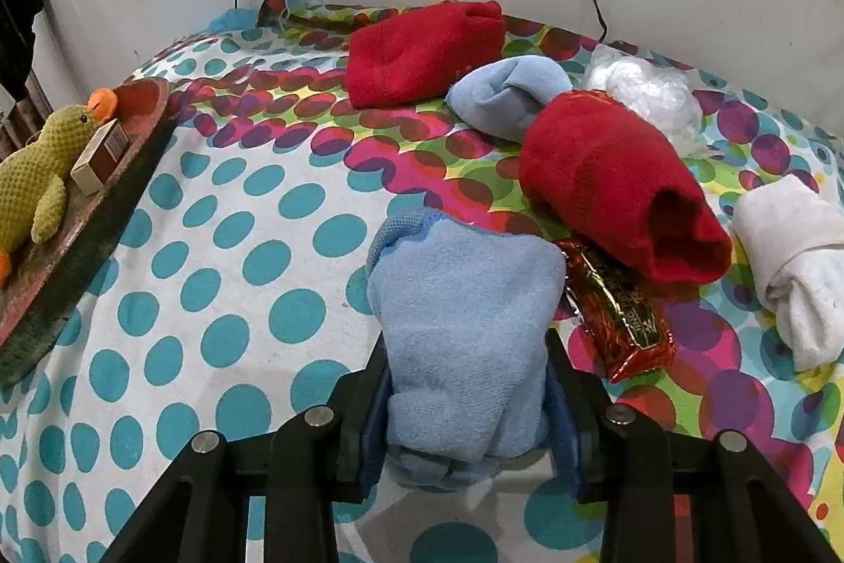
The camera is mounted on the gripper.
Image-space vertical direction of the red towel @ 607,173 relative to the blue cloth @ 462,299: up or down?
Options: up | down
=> up
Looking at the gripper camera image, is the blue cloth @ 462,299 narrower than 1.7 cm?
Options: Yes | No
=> No
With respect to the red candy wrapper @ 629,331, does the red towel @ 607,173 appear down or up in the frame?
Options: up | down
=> up
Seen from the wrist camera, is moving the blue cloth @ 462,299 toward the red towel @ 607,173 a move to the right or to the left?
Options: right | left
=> right
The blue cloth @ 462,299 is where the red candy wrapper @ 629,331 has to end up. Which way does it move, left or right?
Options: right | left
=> left
